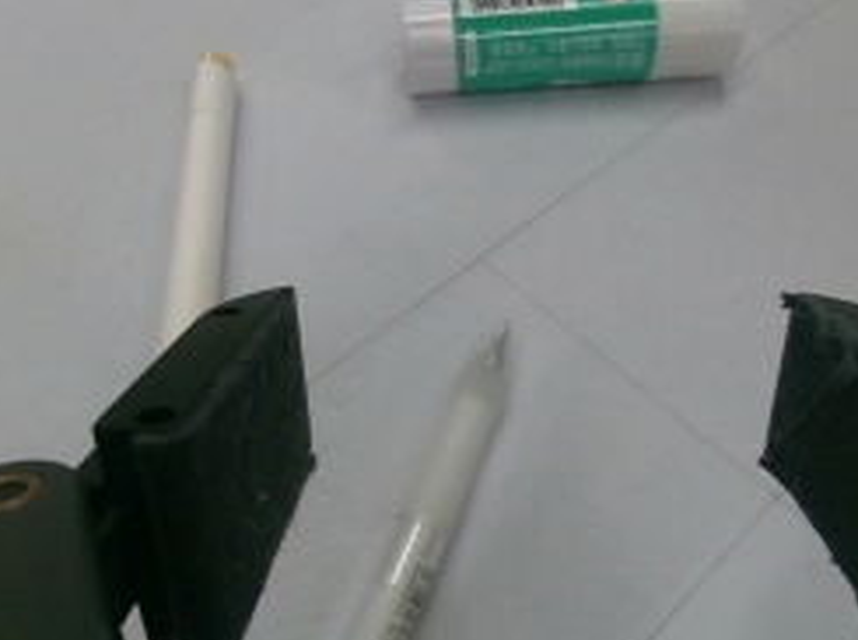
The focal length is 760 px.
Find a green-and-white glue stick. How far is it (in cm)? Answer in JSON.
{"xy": [572, 43], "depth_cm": 21.0}
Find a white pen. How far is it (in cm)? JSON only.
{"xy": [201, 194], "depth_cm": 19.6}
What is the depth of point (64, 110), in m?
0.222
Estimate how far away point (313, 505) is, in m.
0.163
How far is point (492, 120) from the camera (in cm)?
22.2
